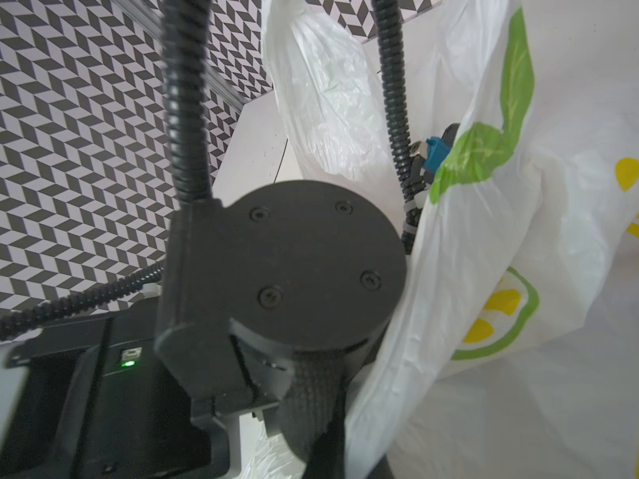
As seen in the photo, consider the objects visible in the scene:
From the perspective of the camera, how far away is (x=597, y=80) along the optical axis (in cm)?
23.3

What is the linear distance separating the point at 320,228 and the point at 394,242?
0.069 feet

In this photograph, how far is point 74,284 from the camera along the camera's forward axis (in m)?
0.569

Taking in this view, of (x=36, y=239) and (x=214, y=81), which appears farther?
(x=214, y=81)

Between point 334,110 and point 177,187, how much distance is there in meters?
0.128

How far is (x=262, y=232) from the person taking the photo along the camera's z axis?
0.070 metres

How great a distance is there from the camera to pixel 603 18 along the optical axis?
249 mm

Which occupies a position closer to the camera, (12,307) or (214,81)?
(12,307)

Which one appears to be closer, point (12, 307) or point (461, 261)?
point (461, 261)

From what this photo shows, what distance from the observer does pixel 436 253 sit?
0.249 feet

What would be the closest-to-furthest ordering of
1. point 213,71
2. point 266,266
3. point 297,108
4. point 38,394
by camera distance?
point 266,266 < point 38,394 < point 297,108 < point 213,71

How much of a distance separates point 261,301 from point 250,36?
0.675 meters

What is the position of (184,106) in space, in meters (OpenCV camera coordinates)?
(-0.034, -0.031, 0.069)

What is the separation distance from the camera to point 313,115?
7.11 inches

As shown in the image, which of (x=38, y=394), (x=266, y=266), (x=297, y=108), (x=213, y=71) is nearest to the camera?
(x=266, y=266)

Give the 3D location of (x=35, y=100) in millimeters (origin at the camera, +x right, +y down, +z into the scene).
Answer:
(-521, -238, 524)

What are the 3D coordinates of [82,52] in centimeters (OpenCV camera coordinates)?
(-47.6, -35.1, 57.1)

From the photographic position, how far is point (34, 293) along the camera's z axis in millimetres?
530

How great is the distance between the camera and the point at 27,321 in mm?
107

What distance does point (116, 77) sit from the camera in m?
0.613

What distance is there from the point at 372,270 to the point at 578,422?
20.9 centimetres

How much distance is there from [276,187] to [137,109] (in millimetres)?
741

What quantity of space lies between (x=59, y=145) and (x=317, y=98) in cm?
63.1
